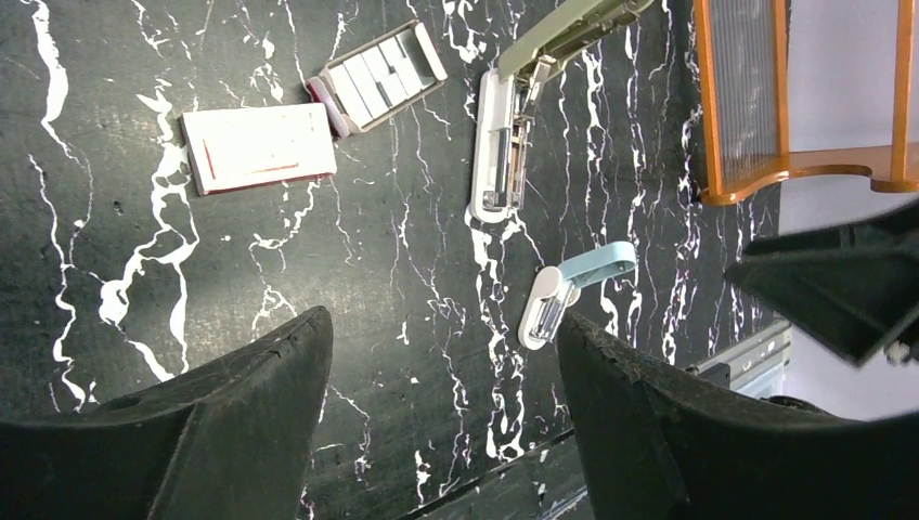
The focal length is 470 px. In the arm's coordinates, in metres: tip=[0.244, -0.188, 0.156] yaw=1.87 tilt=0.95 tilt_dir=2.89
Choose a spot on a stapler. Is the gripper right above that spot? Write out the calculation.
Stapler: at (559, 282)
Spot straight below the gripper: (297, 273)
Error right in the picture ≈ 0.196 m
Error up in the picture ≈ -0.019 m
Picture right, in the arm's axes = (cos(yaw), sin(yaw)) = (cos(1.87), sin(1.87)) = (-0.295, 0.956)
Picture up, in the arm's axes = (-sin(yaw), cos(yaw)) = (-0.956, -0.295)
Move = error right × picture right + error up × picture up = 0.196 × (-0.295, 0.956) + (-0.019) × (-0.956, -0.295) = (-0.040, 0.193) m
Target = tip + move = (0.244, -0.188) + (-0.040, 0.193) = (0.204, 0.005) m
Distance to move = √((-0.040)² + 0.193²) = 0.197 m
Lined up (within 0.02 m)? 0.197 ≥ 0.02, so no
